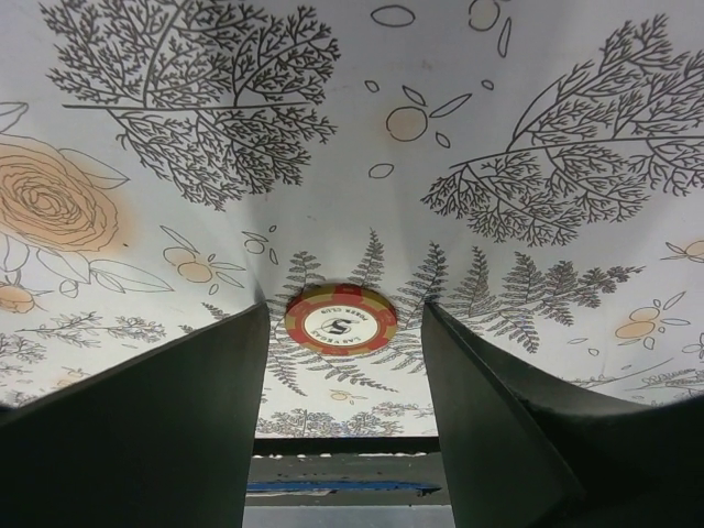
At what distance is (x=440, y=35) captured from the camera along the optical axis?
0.082 metres

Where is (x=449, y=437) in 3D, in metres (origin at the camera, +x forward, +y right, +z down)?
(0.109, 0.025, 0.044)

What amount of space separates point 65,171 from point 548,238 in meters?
0.130

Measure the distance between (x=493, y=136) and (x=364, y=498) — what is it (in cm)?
31.6

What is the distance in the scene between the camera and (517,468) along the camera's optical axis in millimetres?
67

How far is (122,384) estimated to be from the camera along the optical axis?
0.072 metres

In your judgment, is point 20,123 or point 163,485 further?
point 20,123

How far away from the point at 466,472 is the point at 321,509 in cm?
31.7

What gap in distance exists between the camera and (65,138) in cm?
10.0

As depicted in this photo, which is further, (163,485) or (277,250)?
(277,250)

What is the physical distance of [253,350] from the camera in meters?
0.123

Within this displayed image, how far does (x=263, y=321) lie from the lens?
0.138 meters

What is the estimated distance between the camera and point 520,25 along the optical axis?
80mm

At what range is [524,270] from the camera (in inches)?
5.20

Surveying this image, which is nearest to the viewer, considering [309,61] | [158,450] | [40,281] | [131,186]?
[158,450]

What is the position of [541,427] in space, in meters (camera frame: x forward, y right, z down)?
(0.059, 0.026, 0.022)

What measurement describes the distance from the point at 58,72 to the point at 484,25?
86mm

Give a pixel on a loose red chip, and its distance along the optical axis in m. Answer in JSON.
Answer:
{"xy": [341, 321], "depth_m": 0.151}
